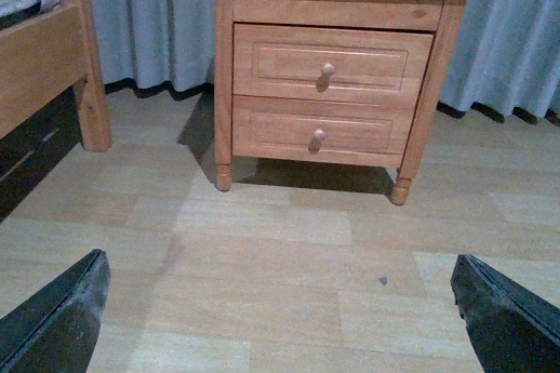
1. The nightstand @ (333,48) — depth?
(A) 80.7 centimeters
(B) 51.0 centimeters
(A) 80.7 centimeters
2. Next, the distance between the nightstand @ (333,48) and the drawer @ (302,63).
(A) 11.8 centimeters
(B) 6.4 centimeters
(B) 6.4 centimeters
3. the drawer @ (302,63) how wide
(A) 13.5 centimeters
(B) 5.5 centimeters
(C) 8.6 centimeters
(A) 13.5 centimeters
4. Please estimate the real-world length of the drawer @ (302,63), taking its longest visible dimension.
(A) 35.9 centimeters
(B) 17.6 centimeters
(A) 35.9 centimeters
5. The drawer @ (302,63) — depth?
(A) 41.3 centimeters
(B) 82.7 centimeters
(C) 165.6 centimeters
(B) 82.7 centimeters
